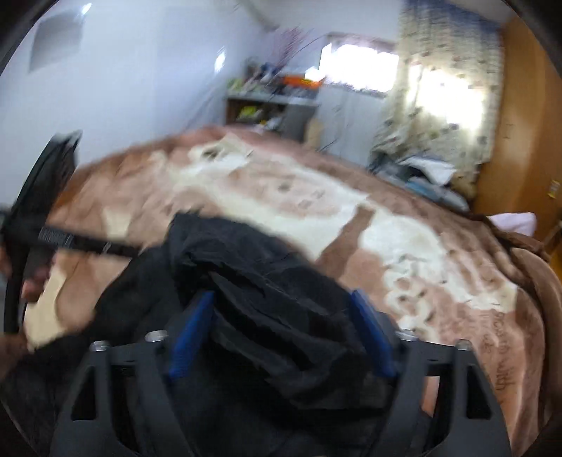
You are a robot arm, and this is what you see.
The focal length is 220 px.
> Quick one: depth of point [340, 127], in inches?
It's about 63.9in away.
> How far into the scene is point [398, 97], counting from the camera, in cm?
I'd say 113.3cm.
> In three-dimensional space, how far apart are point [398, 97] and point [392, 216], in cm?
Roughly 111.0cm.
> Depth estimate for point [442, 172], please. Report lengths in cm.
Maybe 111.4cm.
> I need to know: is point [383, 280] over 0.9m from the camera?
No.
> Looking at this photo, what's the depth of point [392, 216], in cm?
It's about 67.9cm away.
